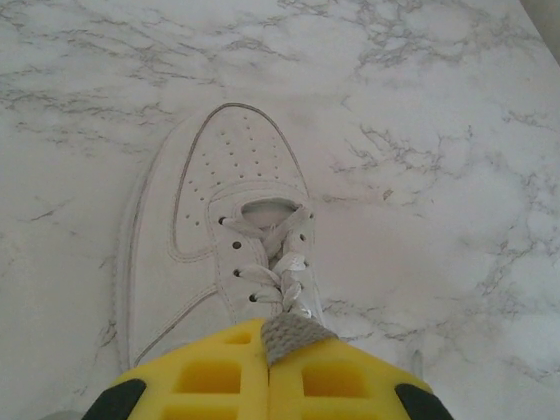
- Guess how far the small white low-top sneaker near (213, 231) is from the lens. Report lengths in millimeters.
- roughly 174 millimeters
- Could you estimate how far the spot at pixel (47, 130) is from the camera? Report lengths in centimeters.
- roughly 21.8 centimeters
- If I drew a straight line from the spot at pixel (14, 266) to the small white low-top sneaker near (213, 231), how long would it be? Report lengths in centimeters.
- roughly 10.3 centimeters
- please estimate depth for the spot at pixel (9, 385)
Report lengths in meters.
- roughly 0.168 meters
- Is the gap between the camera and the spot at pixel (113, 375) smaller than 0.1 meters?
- no
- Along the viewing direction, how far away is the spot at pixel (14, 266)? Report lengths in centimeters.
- roughly 18.6 centimeters
